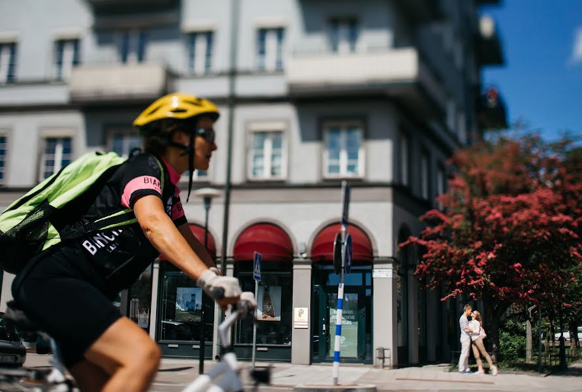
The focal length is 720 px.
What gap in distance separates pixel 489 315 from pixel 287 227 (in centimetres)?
671

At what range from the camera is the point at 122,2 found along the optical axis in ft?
78.6

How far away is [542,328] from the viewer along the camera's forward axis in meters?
17.7

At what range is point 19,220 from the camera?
336cm

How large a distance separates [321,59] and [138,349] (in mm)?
19290

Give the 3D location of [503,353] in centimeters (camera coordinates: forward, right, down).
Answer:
(1762, 524, 386)

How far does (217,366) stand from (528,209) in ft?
60.3

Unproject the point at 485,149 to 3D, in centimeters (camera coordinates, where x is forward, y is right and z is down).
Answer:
(2630, 714, -171)

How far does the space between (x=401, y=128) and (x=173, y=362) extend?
10175mm

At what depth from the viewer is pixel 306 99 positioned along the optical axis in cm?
2244

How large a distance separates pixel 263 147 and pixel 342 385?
11.3 m

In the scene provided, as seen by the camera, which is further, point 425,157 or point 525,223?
point 425,157

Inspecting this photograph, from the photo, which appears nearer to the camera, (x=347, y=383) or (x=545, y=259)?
(x=347, y=383)

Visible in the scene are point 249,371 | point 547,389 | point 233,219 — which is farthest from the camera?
point 233,219

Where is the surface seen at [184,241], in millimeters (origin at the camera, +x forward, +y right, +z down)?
(3270, -486, 207)

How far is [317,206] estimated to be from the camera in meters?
21.9

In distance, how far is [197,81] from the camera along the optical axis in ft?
77.1

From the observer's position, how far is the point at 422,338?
75.4 ft

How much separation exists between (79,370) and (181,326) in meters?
16.7

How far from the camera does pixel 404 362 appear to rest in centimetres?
2125

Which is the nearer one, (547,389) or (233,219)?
(547,389)

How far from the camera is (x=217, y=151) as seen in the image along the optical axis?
74.8 ft

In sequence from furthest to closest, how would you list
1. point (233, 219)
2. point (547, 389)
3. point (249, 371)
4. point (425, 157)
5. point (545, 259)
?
point (425, 157), point (233, 219), point (545, 259), point (547, 389), point (249, 371)
